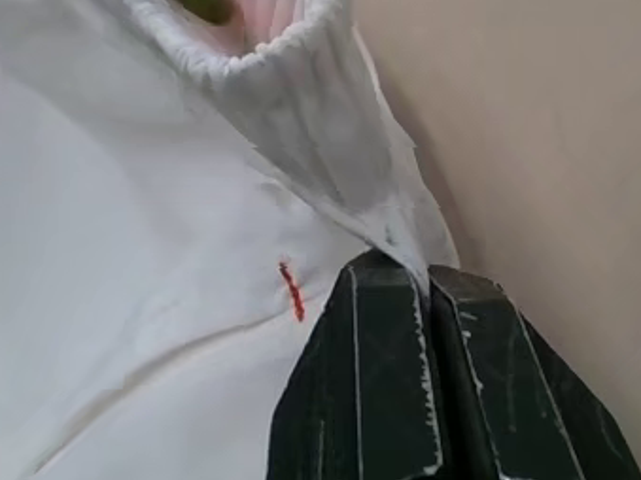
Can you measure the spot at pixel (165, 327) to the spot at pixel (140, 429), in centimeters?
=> 1.9 cm
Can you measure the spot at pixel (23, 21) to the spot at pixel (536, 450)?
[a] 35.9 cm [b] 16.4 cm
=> b
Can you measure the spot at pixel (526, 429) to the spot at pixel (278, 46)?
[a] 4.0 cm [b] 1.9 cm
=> a
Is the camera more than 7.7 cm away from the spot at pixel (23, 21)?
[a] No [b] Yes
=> b
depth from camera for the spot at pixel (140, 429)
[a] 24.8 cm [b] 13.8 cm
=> b
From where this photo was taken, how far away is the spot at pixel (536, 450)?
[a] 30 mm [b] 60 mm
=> b
